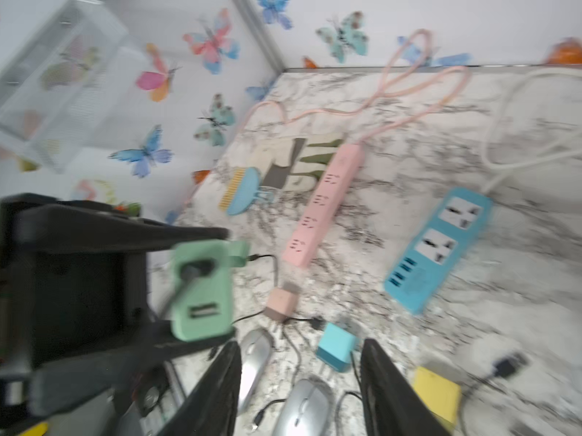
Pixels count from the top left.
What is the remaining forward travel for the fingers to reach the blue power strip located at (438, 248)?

18.7 centimetres

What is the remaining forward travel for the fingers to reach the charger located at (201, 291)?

1.8 centimetres

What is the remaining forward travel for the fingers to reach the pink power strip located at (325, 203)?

31.8 centimetres

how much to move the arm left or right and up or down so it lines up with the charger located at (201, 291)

4.1 centimetres to the left, 1.4 centimetres up

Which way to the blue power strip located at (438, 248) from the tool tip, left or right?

right

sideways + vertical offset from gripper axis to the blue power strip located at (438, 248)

17.2 centimetres to the right, 7.6 centimetres down

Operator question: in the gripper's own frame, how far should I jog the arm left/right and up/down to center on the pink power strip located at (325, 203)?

5.0 centimetres to the right, 7.8 centimetres down

